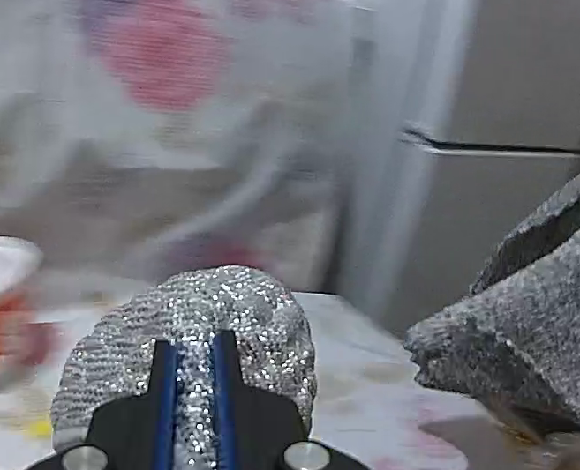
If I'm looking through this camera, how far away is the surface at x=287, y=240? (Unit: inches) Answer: That's 22.5 inches.
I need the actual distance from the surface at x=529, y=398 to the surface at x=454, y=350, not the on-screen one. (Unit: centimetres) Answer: Estimated: 4.6 centimetres.
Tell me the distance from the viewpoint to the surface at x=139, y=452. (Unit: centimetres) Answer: Maybe 7.8 centimetres.
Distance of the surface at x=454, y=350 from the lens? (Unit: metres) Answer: The depth is 0.216 metres.
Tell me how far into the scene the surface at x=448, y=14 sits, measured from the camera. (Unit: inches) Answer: 22.5 inches.
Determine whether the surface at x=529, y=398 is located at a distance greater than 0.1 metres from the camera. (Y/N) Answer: Y
